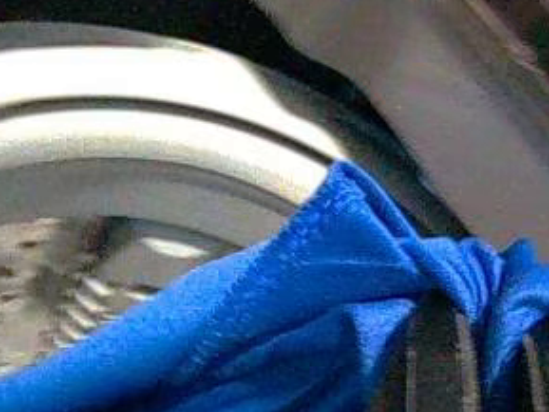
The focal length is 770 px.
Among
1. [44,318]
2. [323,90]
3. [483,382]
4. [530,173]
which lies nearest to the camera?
[483,382]

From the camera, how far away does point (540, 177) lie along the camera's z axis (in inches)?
13.47

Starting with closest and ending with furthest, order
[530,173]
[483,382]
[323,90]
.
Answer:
[483,382] → [530,173] → [323,90]

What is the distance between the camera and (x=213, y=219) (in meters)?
0.422

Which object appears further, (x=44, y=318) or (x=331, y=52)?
(x=44, y=318)

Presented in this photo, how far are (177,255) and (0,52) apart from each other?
15.1 centimetres

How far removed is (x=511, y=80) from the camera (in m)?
0.348

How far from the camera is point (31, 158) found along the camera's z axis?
1.205ft

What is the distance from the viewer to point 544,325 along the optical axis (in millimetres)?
85

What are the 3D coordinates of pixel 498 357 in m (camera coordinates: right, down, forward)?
(0.025, 0.017, 0.083)

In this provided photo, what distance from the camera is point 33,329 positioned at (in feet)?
1.625

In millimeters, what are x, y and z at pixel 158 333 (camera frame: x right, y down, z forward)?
(-17, 19, 118)

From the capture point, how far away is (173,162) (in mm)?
398

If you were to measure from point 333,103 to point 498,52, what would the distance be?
9.3 centimetres

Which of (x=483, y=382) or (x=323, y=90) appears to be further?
(x=323, y=90)

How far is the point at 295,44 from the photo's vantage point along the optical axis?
1.316 feet

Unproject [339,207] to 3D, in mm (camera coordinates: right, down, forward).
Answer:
(9, 0, 104)

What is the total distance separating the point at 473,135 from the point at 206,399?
0.279 meters

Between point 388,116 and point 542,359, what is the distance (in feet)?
1.058

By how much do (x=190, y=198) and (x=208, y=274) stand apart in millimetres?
296

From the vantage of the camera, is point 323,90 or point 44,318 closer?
point 323,90

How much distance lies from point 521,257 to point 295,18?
309 mm

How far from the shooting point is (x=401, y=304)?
99mm
